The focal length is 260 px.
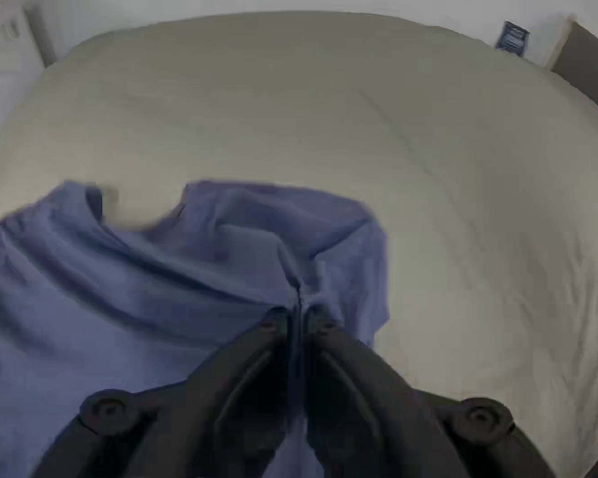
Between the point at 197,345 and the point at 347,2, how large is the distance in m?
0.923

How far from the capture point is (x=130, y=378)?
0.453ft

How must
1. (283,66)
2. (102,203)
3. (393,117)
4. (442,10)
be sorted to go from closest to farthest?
(102,203), (393,117), (283,66), (442,10)

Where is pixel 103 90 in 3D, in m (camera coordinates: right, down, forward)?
(-0.331, -0.234, 0.295)

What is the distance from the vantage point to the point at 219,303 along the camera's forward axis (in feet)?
0.531

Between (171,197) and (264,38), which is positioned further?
(264,38)

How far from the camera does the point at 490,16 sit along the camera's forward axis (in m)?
0.532

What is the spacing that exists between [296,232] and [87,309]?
0.176 meters

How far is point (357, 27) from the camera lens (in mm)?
458

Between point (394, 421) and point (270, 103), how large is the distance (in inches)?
12.18

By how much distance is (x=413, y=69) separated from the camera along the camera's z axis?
1.168 ft

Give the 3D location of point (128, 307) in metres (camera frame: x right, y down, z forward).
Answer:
(-0.123, 0.053, 0.157)

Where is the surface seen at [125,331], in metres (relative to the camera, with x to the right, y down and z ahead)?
(-0.123, 0.070, 0.150)

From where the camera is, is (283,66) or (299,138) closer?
(299,138)

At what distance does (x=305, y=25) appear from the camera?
0.444m

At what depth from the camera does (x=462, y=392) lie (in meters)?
0.147

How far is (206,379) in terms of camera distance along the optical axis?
6.7cm

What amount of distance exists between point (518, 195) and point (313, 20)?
59.4cm

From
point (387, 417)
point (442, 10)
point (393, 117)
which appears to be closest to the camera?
point (387, 417)

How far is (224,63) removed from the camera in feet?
1.071

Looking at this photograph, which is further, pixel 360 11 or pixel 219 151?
pixel 360 11

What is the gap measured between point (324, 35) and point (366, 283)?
49.9 cm

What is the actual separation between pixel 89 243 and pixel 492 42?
52.72 inches
